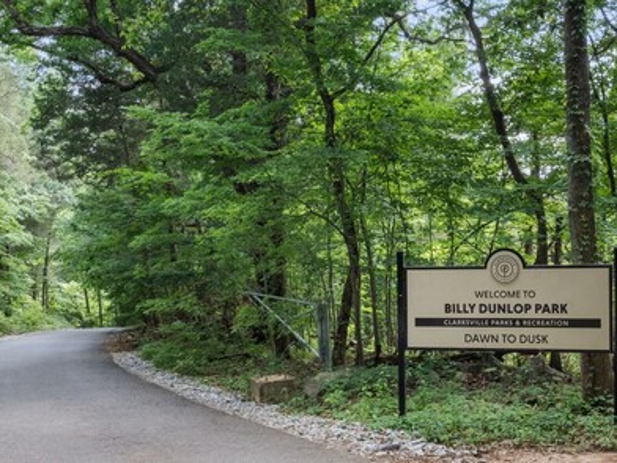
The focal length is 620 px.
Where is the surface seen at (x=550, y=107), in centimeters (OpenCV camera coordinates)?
(369, -189, 914)

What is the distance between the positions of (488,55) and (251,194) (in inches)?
168

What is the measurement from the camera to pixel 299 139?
34.7ft

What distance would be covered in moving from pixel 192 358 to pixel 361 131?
5.39 meters

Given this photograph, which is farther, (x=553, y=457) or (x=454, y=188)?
(x=454, y=188)

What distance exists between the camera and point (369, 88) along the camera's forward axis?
8957mm

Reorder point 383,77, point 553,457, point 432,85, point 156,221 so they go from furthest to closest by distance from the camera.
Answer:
1. point 156,221
2. point 432,85
3. point 383,77
4. point 553,457

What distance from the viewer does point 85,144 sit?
1780 cm

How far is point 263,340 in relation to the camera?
12.5 m

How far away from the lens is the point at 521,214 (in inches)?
378

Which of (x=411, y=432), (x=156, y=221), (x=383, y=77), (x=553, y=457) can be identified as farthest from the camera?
(x=156, y=221)

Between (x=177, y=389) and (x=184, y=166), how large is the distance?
11.4 ft

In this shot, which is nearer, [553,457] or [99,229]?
[553,457]

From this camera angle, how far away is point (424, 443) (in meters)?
5.62

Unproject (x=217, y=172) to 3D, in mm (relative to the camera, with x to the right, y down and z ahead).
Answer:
(-1411, -934, 10014)

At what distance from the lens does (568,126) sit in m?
6.60

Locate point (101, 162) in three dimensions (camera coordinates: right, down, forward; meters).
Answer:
(-5.88, -1.96, 18.50)

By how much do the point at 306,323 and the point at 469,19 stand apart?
573 cm

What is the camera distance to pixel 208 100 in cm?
1176

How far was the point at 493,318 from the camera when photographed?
612 cm

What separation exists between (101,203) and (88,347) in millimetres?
5021

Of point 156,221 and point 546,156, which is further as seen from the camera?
point 156,221

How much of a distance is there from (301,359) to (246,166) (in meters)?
3.95
